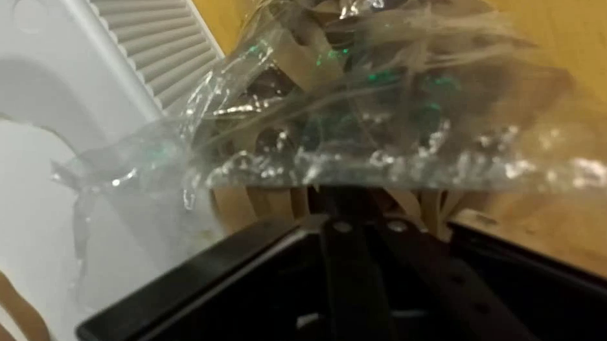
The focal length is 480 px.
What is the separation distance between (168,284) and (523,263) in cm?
7.9

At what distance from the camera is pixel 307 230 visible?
0.121 meters

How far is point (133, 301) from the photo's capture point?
9.1 cm

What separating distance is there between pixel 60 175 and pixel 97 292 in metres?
0.056

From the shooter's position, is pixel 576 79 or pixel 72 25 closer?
pixel 72 25

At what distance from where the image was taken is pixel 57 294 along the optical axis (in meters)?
0.209

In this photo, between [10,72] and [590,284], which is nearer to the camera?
[590,284]

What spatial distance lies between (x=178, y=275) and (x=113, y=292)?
0.126 metres

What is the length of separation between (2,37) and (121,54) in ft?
0.148

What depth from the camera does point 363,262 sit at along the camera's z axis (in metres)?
0.104

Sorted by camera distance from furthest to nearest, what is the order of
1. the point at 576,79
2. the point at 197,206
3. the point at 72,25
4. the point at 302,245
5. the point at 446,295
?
the point at 576,79 → the point at 197,206 → the point at 72,25 → the point at 302,245 → the point at 446,295

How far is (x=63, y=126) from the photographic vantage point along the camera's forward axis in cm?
18.3

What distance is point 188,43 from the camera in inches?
10.26

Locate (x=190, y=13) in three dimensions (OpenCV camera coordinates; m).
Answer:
(-0.073, -0.102, 0.300)

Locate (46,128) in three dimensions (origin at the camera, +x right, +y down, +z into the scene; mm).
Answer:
(-104, -17, 185)

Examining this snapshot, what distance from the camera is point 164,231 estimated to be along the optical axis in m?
0.196

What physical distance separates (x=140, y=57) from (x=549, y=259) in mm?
158

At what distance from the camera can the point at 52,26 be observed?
6.62 inches

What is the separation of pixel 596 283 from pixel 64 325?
0.209m

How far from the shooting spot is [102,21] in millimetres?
174

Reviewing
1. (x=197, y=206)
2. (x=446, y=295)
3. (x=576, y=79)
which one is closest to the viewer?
(x=446, y=295)

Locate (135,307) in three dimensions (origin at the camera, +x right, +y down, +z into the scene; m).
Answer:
(-0.032, 0.026, 0.089)

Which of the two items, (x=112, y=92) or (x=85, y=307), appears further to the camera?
(x=85, y=307)
